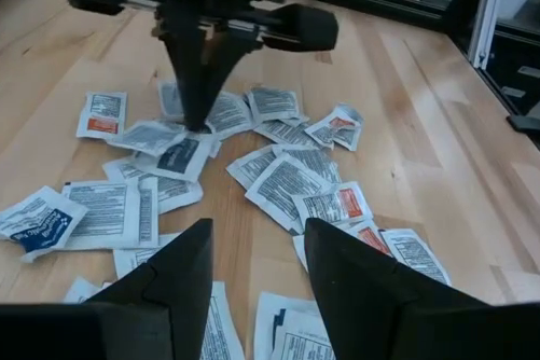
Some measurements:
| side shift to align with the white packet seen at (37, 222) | left 12.1 cm |
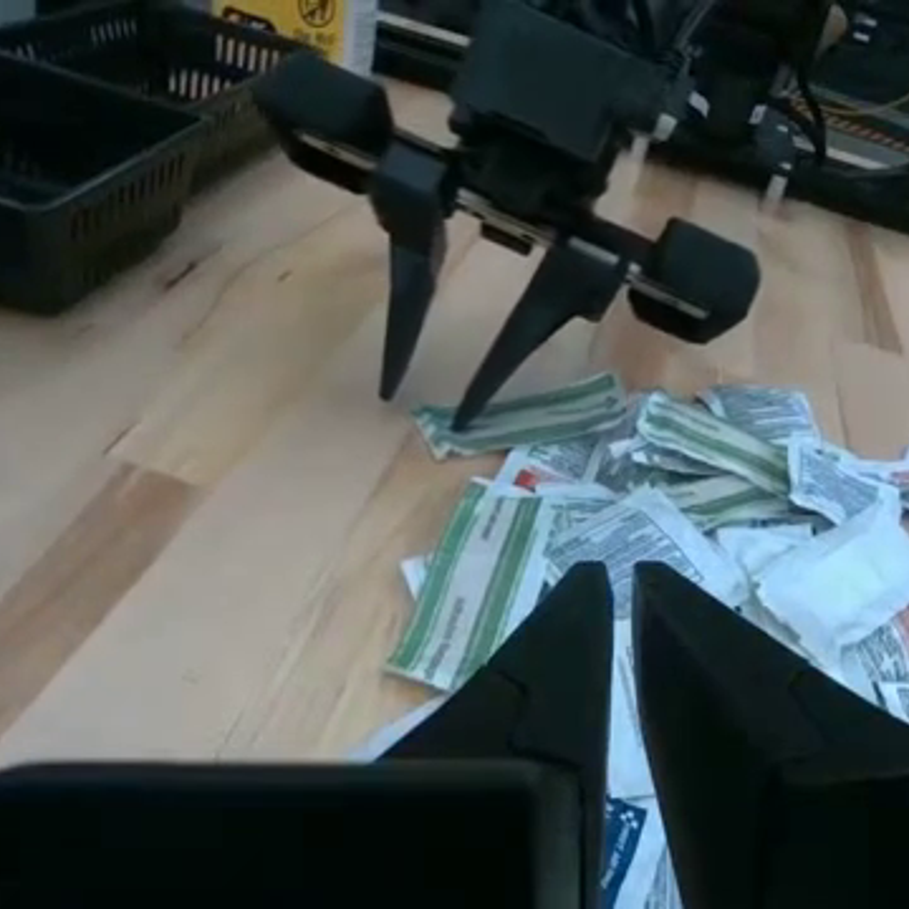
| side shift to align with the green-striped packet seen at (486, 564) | left 3.0 cm |
